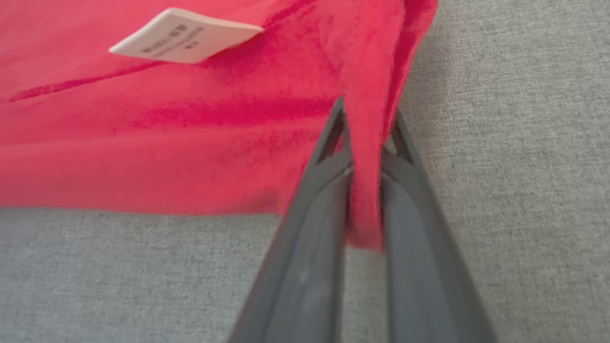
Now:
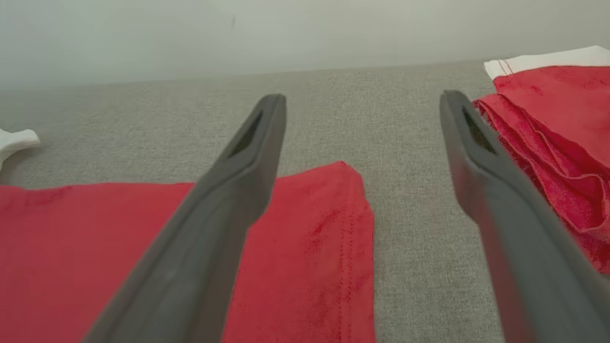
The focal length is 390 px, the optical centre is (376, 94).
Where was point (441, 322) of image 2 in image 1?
out of view
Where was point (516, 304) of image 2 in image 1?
on the gripper
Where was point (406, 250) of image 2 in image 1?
out of view
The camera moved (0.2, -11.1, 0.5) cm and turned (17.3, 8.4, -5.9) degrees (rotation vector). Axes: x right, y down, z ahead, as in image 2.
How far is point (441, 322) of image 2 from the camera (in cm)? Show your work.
In image 1: out of view, so can't triangulate
Depth ≈ 18.7 cm
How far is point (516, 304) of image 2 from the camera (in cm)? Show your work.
In image 1: it moves with the camera, so can't triangulate
Depth ≈ 6.2 cm
